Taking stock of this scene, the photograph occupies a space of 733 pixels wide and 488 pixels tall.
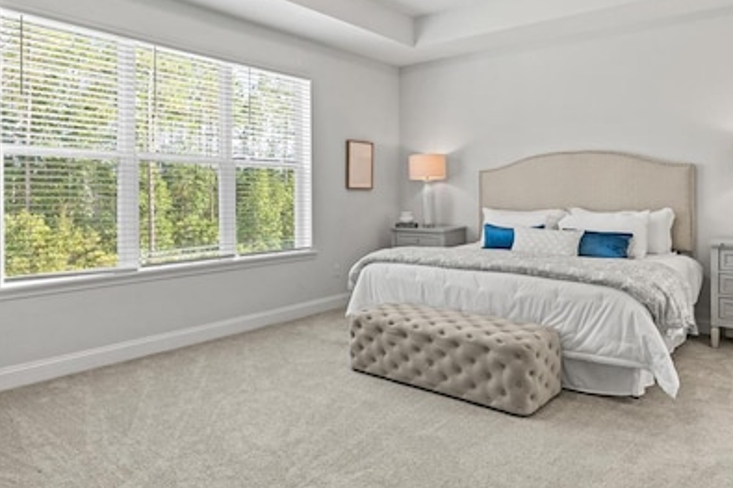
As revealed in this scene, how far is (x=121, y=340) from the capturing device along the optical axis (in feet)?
13.3

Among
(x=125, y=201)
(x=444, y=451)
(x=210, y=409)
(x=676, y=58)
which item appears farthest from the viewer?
(x=676, y=58)

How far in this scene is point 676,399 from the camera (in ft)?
10.8

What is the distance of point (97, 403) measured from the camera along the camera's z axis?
10.6 feet

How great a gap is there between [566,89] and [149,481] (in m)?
4.68

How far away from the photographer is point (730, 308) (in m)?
4.28

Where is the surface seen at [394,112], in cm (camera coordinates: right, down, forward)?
(30, -146, 645)

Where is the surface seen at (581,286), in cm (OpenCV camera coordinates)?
(121, 23, 338)

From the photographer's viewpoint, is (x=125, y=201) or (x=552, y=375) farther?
(x=125, y=201)

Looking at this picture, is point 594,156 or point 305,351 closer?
point 305,351

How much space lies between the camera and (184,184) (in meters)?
4.46

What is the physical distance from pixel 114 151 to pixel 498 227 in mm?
3205

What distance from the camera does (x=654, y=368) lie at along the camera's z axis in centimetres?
307

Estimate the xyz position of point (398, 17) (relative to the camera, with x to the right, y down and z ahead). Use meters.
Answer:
(0.29, -2.11, 5.37)

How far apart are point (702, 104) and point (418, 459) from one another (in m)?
3.88

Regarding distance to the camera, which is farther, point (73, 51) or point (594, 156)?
point (594, 156)

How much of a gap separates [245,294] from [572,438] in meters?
2.92

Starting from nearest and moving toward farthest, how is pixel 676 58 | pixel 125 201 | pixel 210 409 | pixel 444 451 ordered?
pixel 444 451, pixel 210 409, pixel 125 201, pixel 676 58

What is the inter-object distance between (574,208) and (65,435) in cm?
428

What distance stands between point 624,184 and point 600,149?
39 centimetres

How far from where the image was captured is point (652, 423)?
2963 millimetres

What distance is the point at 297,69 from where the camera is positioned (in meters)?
5.25

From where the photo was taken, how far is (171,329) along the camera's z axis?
435 centimetres
